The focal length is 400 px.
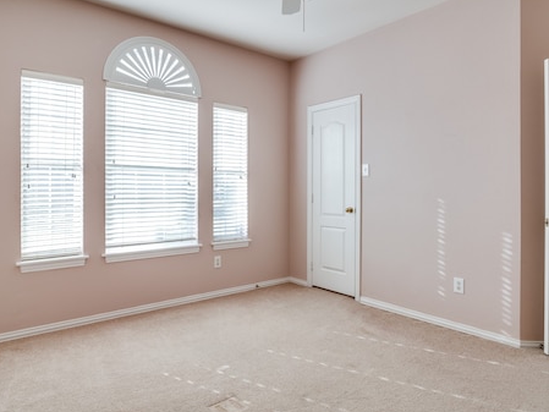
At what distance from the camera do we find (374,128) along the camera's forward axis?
13.6ft

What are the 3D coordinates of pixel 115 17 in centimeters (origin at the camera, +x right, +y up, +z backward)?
(-145, 172, -364)

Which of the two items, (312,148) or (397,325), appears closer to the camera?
(397,325)

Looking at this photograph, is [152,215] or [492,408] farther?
[152,215]

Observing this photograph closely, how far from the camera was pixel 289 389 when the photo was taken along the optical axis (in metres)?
2.42

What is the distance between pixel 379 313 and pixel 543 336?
1308mm

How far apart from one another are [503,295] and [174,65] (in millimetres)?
3604

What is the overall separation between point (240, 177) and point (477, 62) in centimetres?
261

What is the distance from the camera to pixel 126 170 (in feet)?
12.4

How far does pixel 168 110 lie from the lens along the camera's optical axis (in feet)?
13.2

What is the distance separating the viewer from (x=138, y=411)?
7.12ft

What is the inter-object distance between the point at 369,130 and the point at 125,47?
250cm

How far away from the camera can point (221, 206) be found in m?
4.53

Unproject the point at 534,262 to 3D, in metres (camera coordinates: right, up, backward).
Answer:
(1.97, -0.42, -3.11)

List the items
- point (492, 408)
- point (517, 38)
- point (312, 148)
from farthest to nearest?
point (312, 148) > point (517, 38) > point (492, 408)

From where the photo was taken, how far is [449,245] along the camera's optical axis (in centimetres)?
356

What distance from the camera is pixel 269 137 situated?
16.2 ft

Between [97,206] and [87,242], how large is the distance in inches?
13.0

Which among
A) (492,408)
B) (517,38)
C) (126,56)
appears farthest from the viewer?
(126,56)

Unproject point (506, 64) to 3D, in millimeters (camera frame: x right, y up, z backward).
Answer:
(1796, 1099, -3147)

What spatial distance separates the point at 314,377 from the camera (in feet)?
8.49

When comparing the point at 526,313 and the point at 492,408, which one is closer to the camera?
the point at 492,408

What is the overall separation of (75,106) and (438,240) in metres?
3.38
